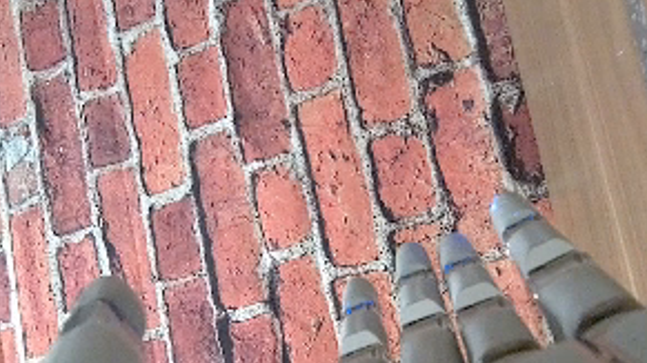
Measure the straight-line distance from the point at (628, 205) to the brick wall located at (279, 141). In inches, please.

14.4 in

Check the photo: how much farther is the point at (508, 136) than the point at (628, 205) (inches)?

8.5 in

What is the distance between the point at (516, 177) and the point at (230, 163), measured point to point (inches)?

12.3 in

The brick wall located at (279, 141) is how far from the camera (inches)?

22.5 in

